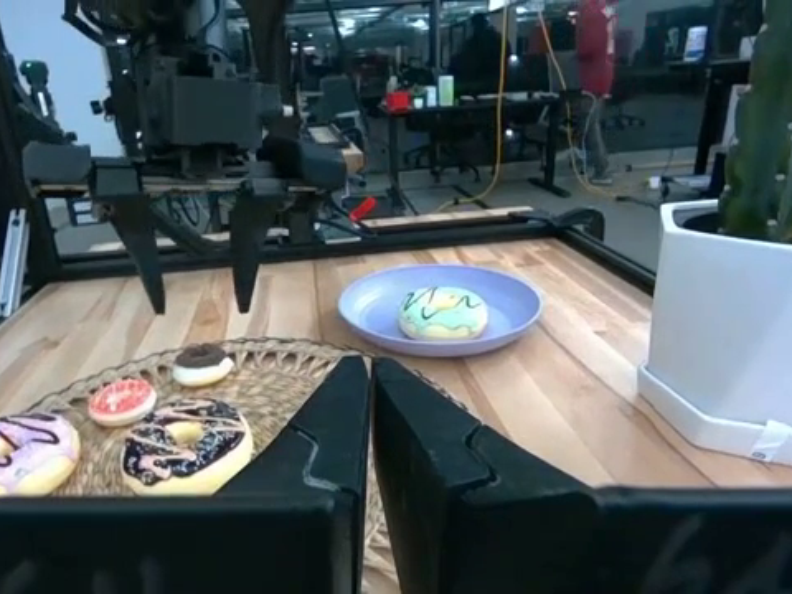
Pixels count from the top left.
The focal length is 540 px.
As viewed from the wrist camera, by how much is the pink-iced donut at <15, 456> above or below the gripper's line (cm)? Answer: In the wrist camera image, the vertical offset of the pink-iced donut at <15, 456> from the gripper's pointing line is 15.6 centimeters down.
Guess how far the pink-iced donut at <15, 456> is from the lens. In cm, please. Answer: From the lens, the pink-iced donut at <15, 456> is about 33.2 centimeters away.
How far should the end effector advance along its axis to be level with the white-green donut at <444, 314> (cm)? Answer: Moving straight along its axis, the tool tip reaches the level of the white-green donut at <444, 314> after 35.2 centimeters.
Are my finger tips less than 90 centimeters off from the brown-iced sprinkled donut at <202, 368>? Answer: Yes.
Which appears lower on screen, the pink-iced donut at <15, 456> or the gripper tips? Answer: In the image, the pink-iced donut at <15, 456> appears lower than the gripper tips.
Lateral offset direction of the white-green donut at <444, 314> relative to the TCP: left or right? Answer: Relative to the end effector, the white-green donut at <444, 314> falls on the right.
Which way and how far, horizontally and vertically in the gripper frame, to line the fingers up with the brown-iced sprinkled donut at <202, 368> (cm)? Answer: The alignment correction needed for the brown-iced sprinkled donut at <202, 368> in the gripper's frame is 11.2 centimeters to the left and 15.6 centimeters down.
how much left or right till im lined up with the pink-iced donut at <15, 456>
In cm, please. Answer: Relative to the jaws, the side-to-side position of the pink-iced donut at <15, 456> is 20.4 centimeters to the left.
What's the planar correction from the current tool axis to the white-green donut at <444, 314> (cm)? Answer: The in-plane displacement from the gripper axis to the white-green donut at <444, 314> amounts to 9.6 centimeters to the right and 13.2 centimeters down.
